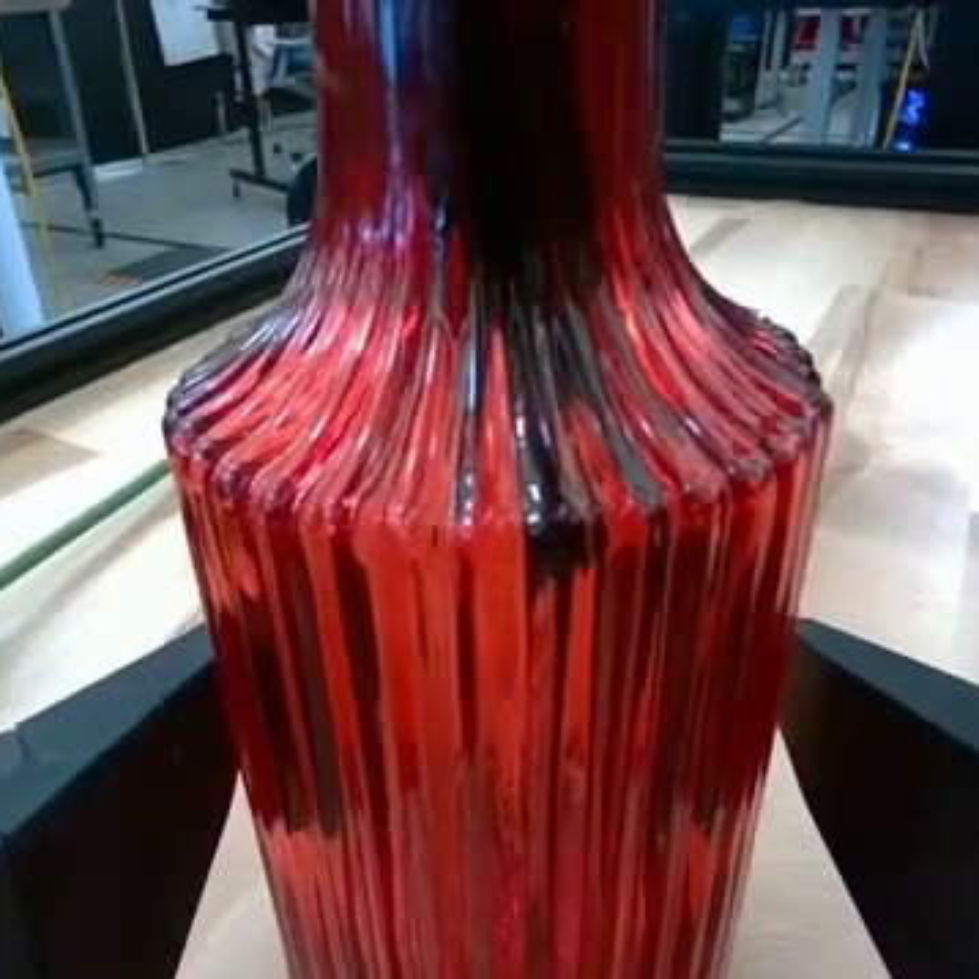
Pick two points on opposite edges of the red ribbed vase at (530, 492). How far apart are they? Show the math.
Actual size ≈ 5.2 cm
Endpoints: (179, 492), (816, 492)
Apparent size = 816 - 179 = 637 px
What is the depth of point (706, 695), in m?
0.07
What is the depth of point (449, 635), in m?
0.06
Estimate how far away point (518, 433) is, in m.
0.06
